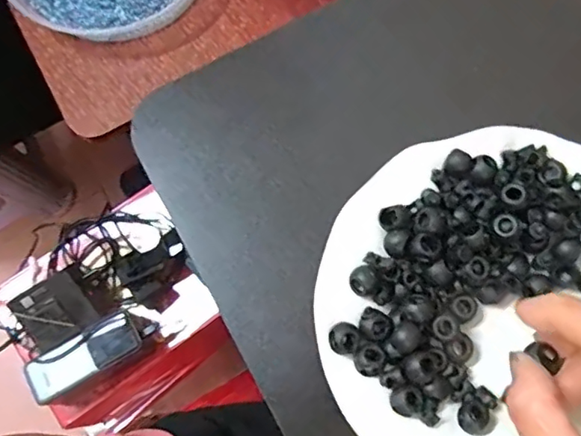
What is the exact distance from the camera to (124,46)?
0.61 metres

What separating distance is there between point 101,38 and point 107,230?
261 mm

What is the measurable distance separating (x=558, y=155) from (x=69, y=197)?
3.377ft

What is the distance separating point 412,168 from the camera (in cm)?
28.8

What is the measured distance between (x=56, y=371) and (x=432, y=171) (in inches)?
21.19

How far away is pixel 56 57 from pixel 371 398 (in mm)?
518

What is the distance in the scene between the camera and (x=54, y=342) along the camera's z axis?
0.66 m

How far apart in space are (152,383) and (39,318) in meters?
0.16

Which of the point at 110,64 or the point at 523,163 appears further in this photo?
the point at 110,64

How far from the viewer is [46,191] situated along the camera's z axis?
3.622 feet

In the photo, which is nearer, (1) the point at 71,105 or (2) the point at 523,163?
(2) the point at 523,163

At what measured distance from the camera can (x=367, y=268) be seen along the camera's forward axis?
0.28 m

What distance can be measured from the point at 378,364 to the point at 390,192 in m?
0.09

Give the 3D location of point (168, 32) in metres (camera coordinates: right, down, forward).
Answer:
(-0.127, -0.197, 0.612)

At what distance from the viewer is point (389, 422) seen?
0.26 meters

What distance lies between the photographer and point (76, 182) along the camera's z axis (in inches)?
44.42

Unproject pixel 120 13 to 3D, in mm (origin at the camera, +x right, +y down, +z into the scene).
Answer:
(-173, -211, 597)

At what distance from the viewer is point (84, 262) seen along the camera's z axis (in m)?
0.73

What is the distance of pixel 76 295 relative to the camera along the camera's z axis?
26.85 inches

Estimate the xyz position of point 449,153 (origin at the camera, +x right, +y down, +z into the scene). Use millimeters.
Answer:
(84, -34, 288)
